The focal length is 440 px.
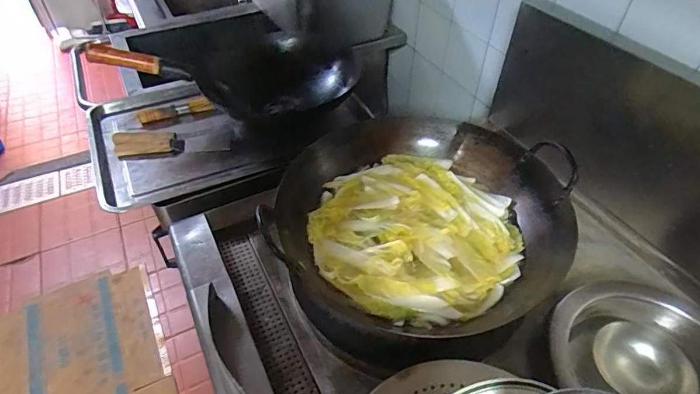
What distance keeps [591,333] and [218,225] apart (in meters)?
0.683

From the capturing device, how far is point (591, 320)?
0.731 m

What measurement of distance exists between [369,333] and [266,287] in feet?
0.732

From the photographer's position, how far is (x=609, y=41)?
0.820 m

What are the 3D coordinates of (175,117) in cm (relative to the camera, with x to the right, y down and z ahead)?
(-41.1, -18.7, 103.4)

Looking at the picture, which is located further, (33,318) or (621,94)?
(33,318)

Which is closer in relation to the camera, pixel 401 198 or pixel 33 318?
pixel 401 198

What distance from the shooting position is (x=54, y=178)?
214.2 centimetres

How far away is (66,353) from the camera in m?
1.468

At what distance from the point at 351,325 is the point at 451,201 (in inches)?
11.07

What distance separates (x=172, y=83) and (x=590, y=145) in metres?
0.950

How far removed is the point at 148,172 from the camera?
925 millimetres

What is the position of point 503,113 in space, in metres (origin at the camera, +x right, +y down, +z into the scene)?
(0.360, -0.196, 1.026)

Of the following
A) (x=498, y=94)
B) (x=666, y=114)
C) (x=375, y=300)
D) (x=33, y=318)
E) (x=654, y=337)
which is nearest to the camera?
(x=375, y=300)

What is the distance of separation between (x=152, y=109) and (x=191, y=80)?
0.114 m

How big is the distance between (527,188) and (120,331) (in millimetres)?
1436

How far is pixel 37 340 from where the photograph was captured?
4.920ft

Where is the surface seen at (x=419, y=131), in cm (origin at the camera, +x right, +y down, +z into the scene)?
(13.1, -12.4, 83.2)

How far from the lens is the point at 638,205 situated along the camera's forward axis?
913 mm

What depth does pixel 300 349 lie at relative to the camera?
26.75 inches

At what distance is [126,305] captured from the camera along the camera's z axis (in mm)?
1581

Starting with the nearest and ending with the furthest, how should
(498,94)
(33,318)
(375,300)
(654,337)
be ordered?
(375,300) < (654,337) < (498,94) < (33,318)

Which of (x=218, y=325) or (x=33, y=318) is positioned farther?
(x=33, y=318)
